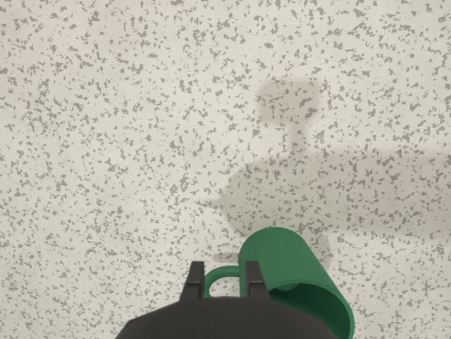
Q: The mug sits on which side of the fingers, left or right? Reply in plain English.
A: To grasp the mug, the jaws have to slide right.
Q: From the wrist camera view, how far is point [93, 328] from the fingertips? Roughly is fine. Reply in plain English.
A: The Euclidean distance from the gripper fingertips to point [93, 328] is 0.24 m.
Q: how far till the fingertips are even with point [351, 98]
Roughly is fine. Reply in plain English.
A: Measured along the approach axis, the fingertips are short of point [351, 98] by 0.09 m.
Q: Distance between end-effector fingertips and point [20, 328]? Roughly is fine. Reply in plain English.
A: Measured from the fingertips, point [20, 328] is 0.31 m away.
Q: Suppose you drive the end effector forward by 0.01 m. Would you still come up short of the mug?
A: yep
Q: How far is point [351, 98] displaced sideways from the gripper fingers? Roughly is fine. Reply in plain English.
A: Measured left/right from the fingertips, point [351, 98] sits 0.12 m to the right.
